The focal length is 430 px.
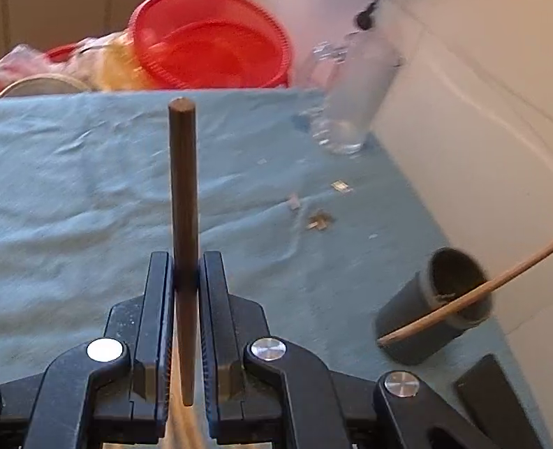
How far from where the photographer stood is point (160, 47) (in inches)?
34.76

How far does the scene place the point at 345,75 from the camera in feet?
1.682

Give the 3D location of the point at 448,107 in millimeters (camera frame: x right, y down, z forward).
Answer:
(287, -175, 642)

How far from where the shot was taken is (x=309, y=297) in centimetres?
43.0

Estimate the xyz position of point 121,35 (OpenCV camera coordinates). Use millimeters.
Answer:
(-305, -380, 764)

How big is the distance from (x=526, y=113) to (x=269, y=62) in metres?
0.572

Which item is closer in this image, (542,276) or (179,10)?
(542,276)

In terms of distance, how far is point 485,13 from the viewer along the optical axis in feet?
1.739

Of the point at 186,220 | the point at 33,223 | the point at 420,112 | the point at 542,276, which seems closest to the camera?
the point at 186,220

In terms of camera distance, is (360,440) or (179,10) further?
(179,10)

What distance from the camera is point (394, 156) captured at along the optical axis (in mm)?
772

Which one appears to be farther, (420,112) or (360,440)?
(420,112)

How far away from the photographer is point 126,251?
39.0 centimetres

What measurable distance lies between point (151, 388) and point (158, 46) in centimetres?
94.6

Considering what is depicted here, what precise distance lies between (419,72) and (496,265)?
33.8 cm

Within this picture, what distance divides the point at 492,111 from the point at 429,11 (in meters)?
0.199

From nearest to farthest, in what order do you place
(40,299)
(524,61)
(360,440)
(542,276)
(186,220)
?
(360,440)
(186,220)
(40,299)
(524,61)
(542,276)

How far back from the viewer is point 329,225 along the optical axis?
49.8 cm

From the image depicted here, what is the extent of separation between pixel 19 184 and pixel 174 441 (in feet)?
0.978

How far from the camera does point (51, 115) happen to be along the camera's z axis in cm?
45.8

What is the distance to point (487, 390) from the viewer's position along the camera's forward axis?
41.2 centimetres

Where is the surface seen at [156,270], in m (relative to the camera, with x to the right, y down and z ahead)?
(-0.030, 0.012, 0.108)

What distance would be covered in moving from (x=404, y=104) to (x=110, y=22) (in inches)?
43.79
